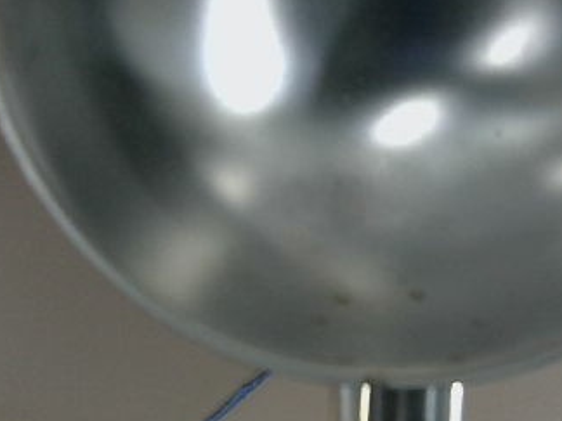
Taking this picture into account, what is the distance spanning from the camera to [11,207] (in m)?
0.328

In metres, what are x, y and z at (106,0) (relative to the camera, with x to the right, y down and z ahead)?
(-0.027, -0.033, 0.127)

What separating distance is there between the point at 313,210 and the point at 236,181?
12 mm

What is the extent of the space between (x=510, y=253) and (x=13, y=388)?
34.9 centimetres

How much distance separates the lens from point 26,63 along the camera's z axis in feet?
0.409

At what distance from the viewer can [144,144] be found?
123mm

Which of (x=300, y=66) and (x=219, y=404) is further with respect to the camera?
(x=219, y=404)

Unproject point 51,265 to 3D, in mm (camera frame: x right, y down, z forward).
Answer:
(-101, 24, 358)

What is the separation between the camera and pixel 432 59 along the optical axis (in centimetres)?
12.7

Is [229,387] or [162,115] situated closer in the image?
[162,115]

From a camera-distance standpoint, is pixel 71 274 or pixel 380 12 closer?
pixel 380 12

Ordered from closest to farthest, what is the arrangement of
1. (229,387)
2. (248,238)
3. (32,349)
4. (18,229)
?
1. (248,238)
2. (18,229)
3. (32,349)
4. (229,387)

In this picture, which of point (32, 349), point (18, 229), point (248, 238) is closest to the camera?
point (248, 238)

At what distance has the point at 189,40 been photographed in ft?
0.418

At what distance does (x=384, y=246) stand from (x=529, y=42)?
0.041 meters

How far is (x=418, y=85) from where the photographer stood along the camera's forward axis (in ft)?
0.416

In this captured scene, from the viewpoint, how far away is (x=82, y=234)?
0.119 metres

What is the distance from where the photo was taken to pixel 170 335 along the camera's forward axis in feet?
1.368

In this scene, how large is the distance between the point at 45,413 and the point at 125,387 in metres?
0.044

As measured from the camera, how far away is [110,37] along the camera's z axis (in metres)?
0.127

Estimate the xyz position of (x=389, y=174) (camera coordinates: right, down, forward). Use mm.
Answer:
(17, -6, 123)

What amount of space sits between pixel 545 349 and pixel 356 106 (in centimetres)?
4.6
